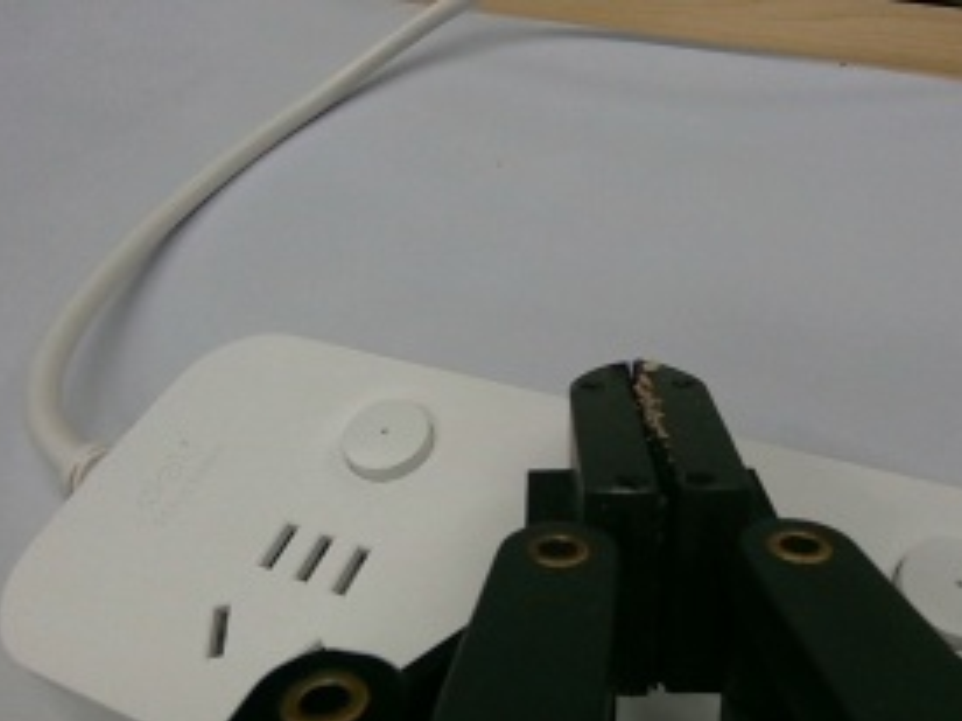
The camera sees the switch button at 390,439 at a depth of 11.7 centimetres.
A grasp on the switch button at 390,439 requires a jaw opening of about 1.5 centimetres.
